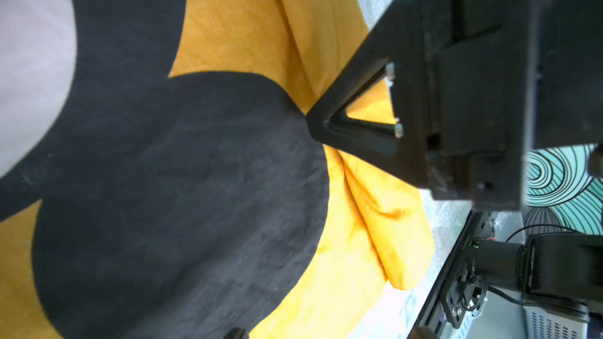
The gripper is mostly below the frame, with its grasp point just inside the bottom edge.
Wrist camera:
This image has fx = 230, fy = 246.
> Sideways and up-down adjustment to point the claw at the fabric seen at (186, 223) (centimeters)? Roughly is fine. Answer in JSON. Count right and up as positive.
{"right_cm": -8, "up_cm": 2}
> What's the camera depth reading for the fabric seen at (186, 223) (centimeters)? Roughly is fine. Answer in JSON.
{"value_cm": 13}
